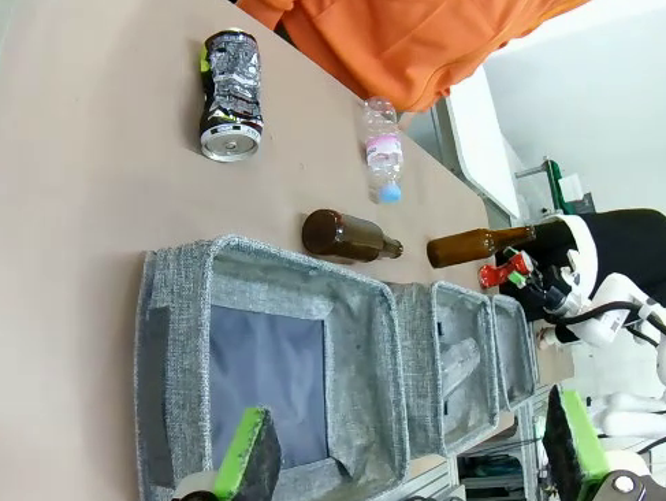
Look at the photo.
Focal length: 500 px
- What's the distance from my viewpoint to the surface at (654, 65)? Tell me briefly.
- The camera is 240.2 centimetres from the surface at (654, 65).
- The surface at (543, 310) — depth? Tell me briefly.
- 113.1 centimetres, roughly.
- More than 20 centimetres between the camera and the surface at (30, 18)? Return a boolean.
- True
